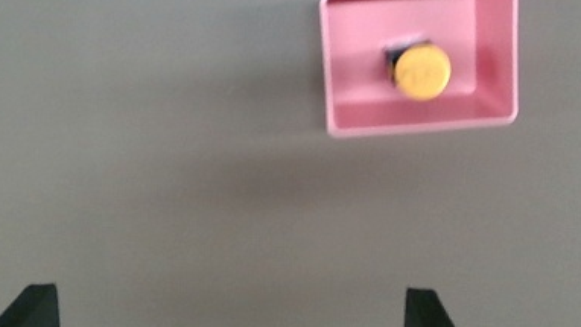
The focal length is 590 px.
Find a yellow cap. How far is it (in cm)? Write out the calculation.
Location: (422, 70)
Edge pixels: (403, 91), (443, 51)
Apparent size = sqrt((443 - 403)^2 + (91 - 51)^2) = 57 px
Physical size: about 4.0 cm
Depth = focal length * physical size / apparent size = 590 * 4.0 / 57 = 41.4 cm
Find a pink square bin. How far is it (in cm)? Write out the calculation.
Location: (466, 17)
Edge pixels: (324, 64), (515, 50)
Apparent size = sqrt((515 - 324)^2 + (64 - 50)^2) = 192 px
Physical size: about 15.3 cm
Depth = focal length * physical size / apparent size = 590 * 15.3 / 192 = 47.0 cm
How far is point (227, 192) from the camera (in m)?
0.53
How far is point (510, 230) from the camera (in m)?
0.54
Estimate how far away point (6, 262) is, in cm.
53.8
